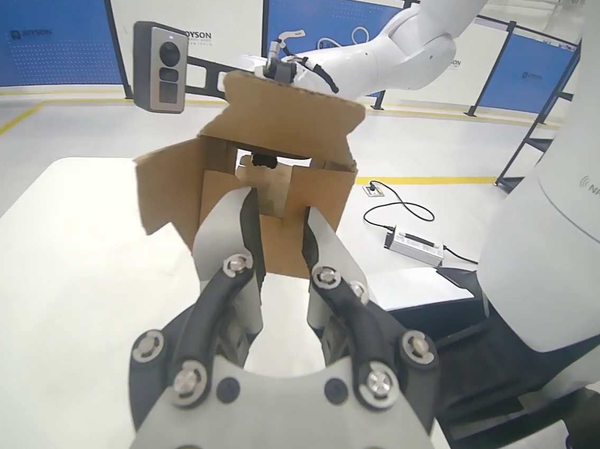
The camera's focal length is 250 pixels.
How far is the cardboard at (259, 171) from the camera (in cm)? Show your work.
Physical size ≈ 8.8 cm
Edge pixels: (171, 145), (346, 197)
Apparent size = sqrt((346 - 171)^2 + (197 - 145)^2) = 183 px
Distance = focal length * physical size / apparent size = 250 * 8.8 / 183 = 12.0 cm
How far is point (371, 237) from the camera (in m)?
1.375
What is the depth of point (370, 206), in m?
1.590
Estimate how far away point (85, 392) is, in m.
0.239
